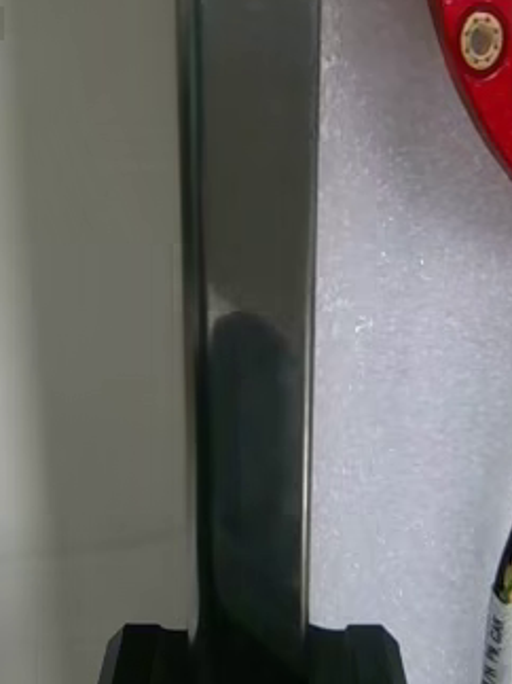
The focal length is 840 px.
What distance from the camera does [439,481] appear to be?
0.597 feet

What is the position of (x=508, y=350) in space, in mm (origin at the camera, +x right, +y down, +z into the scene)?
(52, 1, 174)

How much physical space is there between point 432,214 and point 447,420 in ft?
0.148

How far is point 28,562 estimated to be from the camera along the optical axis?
0.157 metres

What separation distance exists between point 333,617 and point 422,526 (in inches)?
1.08

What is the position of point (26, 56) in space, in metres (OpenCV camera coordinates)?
(-0.035, -0.043, 0.122)

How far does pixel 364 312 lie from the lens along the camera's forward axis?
16.0cm

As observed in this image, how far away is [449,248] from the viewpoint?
161mm

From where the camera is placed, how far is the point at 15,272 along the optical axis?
0.442 feet

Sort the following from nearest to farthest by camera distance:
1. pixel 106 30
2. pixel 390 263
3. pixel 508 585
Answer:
pixel 106 30 < pixel 390 263 < pixel 508 585

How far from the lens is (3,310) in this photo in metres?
0.137

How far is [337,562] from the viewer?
0.182 metres

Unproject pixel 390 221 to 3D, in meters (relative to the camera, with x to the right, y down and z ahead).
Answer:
(0.025, -0.023, 0.155)

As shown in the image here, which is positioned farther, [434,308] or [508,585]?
[508,585]

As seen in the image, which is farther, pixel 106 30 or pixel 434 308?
pixel 434 308

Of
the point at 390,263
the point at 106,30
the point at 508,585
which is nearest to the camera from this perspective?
the point at 106,30

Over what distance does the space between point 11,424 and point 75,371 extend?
0.014 metres

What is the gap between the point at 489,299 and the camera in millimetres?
168

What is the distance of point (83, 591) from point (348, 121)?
0.328ft

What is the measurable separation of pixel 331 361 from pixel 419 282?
0.023 meters

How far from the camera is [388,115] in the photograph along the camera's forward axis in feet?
0.481

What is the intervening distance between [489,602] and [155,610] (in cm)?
8.0
